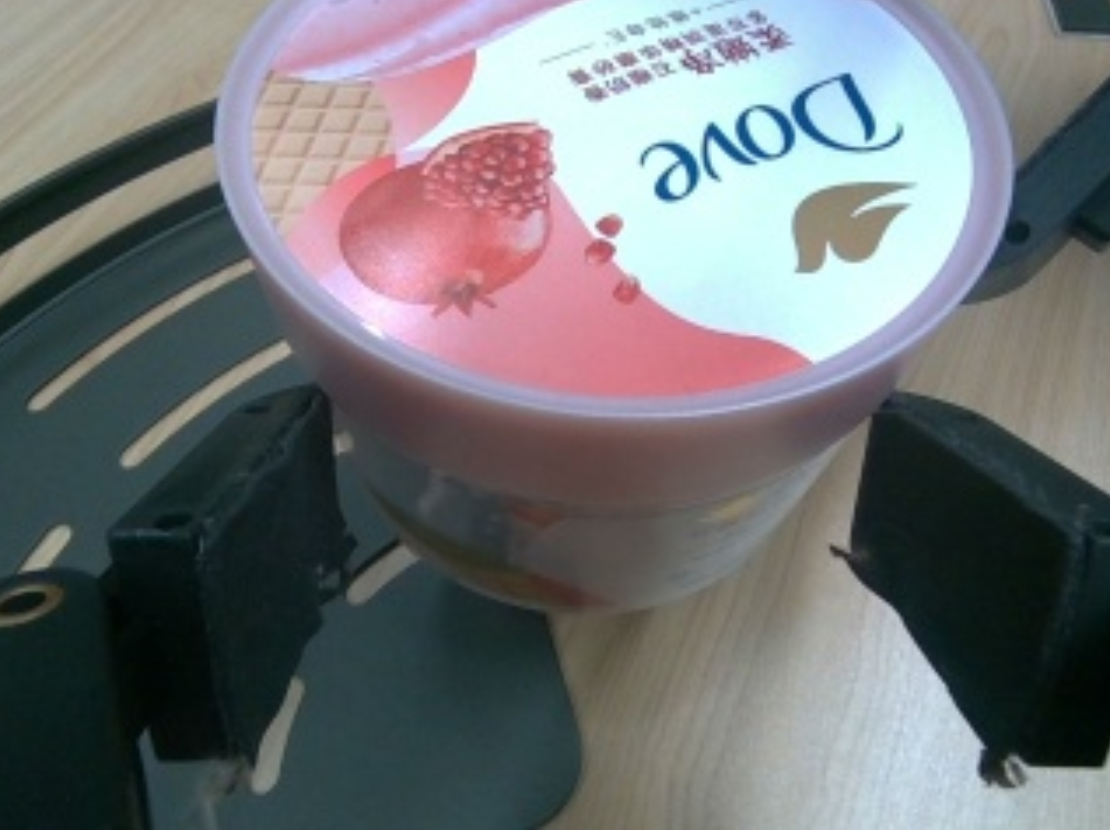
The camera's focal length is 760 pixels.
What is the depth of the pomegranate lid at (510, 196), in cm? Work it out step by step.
True size ≈ 7.8 cm
Endpoints: (229, 196), (1006, 196)
Size in the image = 1006 − 229 = 777 px
Distance = focal length × true size ÷ size in the image = 760 × 7.8 ÷ 777 = 7.6 cm
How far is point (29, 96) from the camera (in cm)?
31.5
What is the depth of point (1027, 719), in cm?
6.8
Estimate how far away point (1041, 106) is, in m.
0.272
